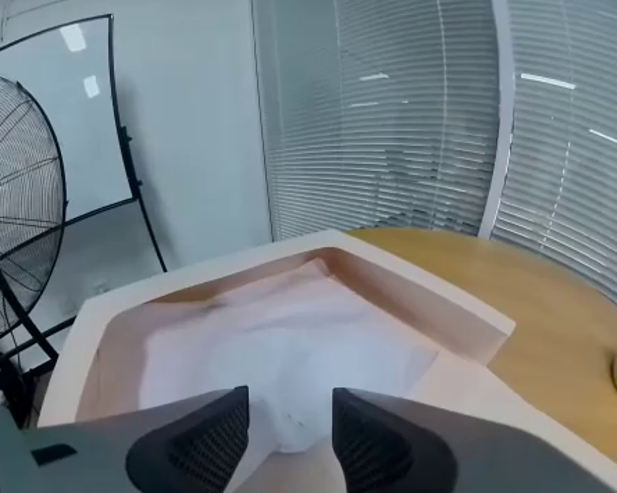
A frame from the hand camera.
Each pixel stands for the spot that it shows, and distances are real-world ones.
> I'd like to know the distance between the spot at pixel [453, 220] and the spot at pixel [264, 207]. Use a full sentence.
A straight line from the spot at pixel [453, 220] to the spot at pixel [264, 207] would be 1082 millimetres long.
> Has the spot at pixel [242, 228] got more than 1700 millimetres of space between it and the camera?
nope
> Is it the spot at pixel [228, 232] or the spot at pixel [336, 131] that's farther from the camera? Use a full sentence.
Between the spot at pixel [228, 232] and the spot at pixel [336, 131], the greater distance from the camera belongs to the spot at pixel [228, 232].
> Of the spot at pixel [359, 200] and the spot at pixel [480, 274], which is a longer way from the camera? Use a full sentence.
Of the spot at pixel [359, 200] and the spot at pixel [480, 274], the one farther from the camera is the spot at pixel [359, 200].
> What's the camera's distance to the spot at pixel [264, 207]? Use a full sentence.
The z-distance from the camera to the spot at pixel [264, 207] is 1365 millimetres.
